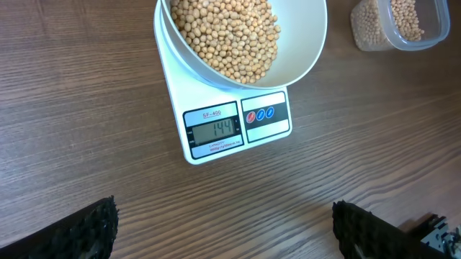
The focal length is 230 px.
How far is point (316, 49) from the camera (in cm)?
23.2
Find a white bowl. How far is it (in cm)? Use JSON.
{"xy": [301, 14], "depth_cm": 25.8}
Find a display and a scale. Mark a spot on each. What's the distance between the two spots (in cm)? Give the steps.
Display: at (209, 132), depth: about 26.9 cm
Scale: at (231, 119), depth: about 27.9 cm
Gap in the image plane: about 3.0 cm
Depth gap = 27.9 - 26.9 = 1.0 cm
Total distance = sqrt(gap in the image plane^2 + depth gap^2) = sqrt(3.0^2 + 1.0^2) = 3.2 cm
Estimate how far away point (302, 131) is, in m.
0.346
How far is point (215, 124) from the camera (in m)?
0.271
